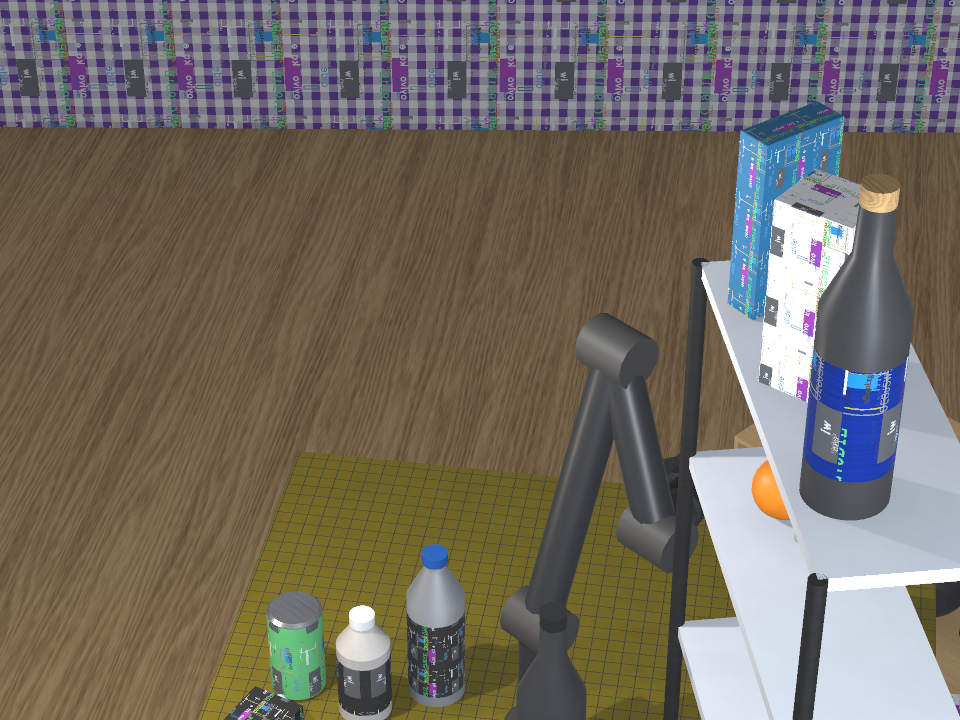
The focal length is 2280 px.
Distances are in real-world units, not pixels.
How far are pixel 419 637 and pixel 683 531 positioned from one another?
418 mm

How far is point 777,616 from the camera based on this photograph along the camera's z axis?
7.008 ft

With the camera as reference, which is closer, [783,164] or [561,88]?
[783,164]

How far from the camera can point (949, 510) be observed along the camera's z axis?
6.223 feet

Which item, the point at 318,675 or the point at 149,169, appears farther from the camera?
the point at 149,169

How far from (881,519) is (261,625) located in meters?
1.144

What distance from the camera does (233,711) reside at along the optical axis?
2.607 m

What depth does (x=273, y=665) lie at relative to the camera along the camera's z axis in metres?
2.708

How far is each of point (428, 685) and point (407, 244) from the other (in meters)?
2.568

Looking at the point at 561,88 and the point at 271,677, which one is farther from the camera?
the point at 561,88

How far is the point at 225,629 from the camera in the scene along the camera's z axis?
162.14 inches

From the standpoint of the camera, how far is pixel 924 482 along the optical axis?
75.88 inches

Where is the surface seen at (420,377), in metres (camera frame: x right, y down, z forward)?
(-0.124, 0.037, 4.758)

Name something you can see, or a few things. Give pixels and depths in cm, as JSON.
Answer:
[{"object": "bottle", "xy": [859, 368], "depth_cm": 179.8}]

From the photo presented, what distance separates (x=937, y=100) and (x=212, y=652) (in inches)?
97.00

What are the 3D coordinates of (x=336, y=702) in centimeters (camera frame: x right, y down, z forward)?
(-17.2, 41.0, 272.6)

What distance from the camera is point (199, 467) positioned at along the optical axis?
450.8cm

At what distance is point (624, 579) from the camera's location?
2.909m
